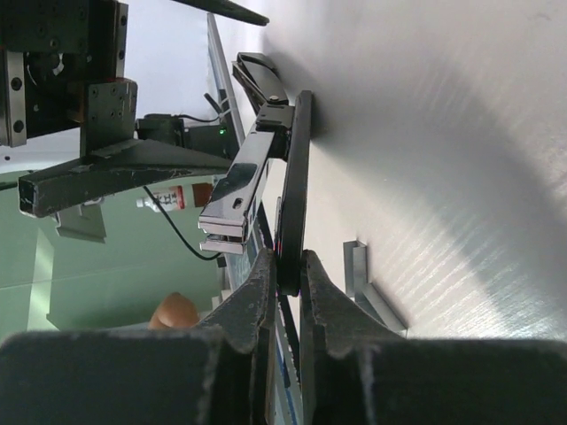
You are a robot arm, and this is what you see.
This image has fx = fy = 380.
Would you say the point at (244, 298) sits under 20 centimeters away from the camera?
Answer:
yes
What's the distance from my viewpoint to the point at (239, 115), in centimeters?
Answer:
~53.9 centimeters
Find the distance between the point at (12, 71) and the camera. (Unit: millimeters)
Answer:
~173 millimeters
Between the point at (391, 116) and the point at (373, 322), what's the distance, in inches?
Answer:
~4.2 inches
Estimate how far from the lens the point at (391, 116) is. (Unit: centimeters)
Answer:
~15.9 centimeters
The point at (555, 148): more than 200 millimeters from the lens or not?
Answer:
no
